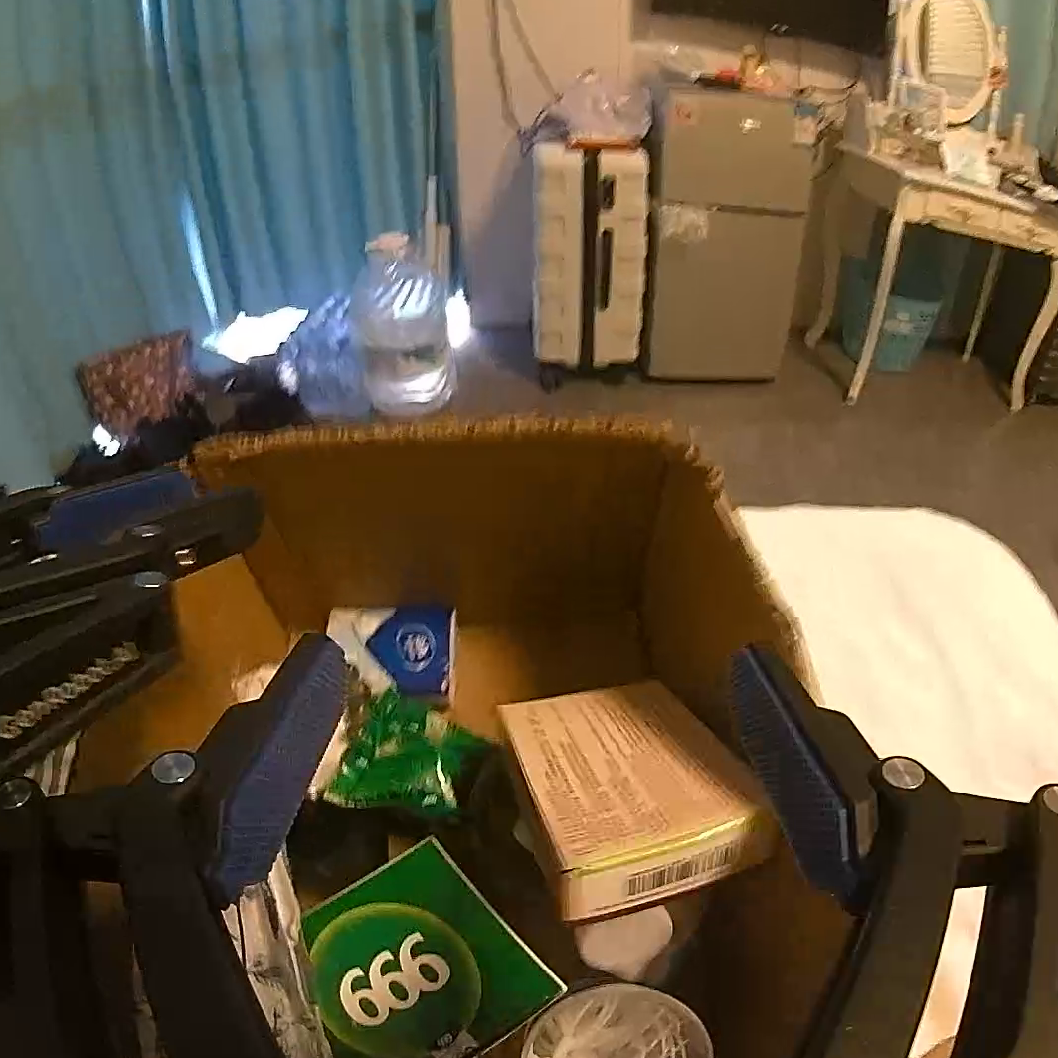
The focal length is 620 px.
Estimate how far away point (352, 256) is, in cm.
186.3
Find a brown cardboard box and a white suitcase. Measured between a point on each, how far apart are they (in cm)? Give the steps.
Brown cardboard box: at (587, 552), depth ≈ 29.8 cm
White suitcase: at (592, 197), depth ≈ 132.2 cm
Difference across the image ≈ 70.3 cm
Depth difference = 132.2 − 29.8 = 102.4 cm
Total distance = √(difference across the image² + depth difference²) = √(70.3² + 102.4²) = 124.2 cm
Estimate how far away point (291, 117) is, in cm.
155.0
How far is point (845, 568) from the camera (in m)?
0.378
